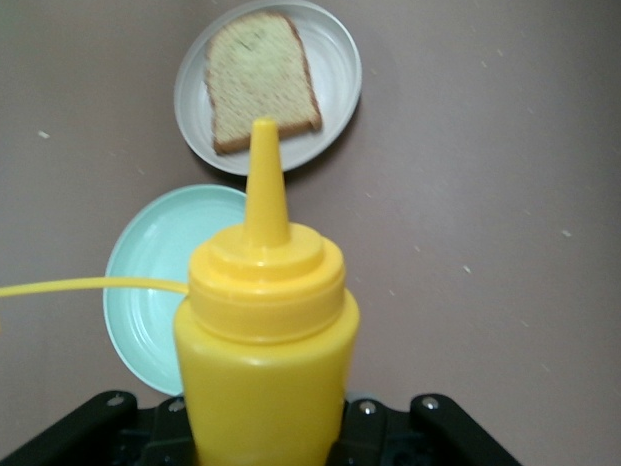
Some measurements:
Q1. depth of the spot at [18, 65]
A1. Approximately 516 mm.

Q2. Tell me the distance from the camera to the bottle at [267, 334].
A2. Approximately 82 mm.

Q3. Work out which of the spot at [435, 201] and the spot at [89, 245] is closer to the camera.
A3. The spot at [435, 201].

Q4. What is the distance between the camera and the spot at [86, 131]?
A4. Approximately 466 mm.

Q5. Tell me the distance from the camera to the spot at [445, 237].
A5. Approximately 350 mm.

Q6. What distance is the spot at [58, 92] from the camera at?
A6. Approximately 490 mm.

